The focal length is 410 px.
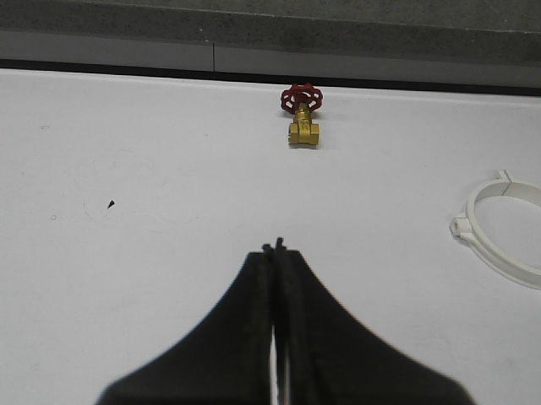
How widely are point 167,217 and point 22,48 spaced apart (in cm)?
33.8

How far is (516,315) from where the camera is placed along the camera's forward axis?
0.358 meters

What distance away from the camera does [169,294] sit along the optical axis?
0.350 metres

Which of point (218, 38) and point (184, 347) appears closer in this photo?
point (184, 347)

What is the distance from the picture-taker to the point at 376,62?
0.564 metres

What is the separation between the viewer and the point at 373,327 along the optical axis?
0.342 m

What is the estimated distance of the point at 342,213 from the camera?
42.5cm

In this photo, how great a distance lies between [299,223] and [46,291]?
22.9cm

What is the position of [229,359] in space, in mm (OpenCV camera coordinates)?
(-7, 29, 67)

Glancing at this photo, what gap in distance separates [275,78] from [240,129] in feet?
0.401

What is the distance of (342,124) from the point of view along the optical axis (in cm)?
52.9

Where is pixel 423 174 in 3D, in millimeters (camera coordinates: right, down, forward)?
(173, -11, 475)

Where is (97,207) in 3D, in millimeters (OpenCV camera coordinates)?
(-170, 24, 408)

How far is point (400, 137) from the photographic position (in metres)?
0.519

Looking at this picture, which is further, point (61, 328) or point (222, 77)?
point (222, 77)

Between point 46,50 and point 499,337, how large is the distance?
605 millimetres

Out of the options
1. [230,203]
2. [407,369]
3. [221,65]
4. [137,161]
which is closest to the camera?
[407,369]

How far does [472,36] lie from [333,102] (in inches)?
7.48

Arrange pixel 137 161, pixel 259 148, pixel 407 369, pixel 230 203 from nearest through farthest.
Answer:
pixel 407 369 → pixel 230 203 → pixel 137 161 → pixel 259 148

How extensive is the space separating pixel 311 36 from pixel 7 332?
446 millimetres

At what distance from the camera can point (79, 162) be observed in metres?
0.450

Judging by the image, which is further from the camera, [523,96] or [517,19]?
[523,96]

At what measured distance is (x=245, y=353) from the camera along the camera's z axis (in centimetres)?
7.0
